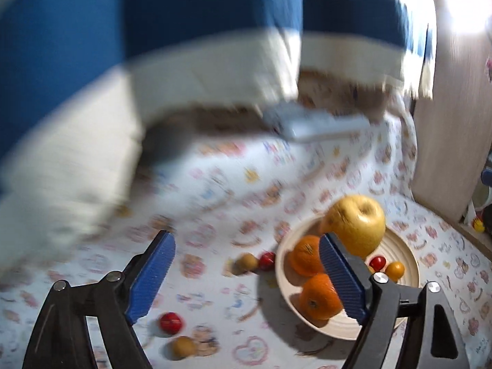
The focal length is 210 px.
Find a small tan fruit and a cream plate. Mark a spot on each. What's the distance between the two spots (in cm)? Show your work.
Small tan fruit: pixel (247, 262), depth ≈ 23.9 cm
Cream plate: pixel (342, 327), depth ≈ 16.3 cm
Gap across the image ≈ 11.6 cm
Depth gap = 23.9 - 16.3 = 7.6 cm
Total distance = √(gap across the image² + depth gap²) = √(11.6² + 7.6²) = 13.9 cm
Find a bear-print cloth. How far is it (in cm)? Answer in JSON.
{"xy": [230, 197], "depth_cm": 21.6}
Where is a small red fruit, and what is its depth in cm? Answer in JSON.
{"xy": [170, 323], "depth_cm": 16.6}
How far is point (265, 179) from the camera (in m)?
0.227
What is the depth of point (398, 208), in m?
0.371
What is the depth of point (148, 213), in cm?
17.9
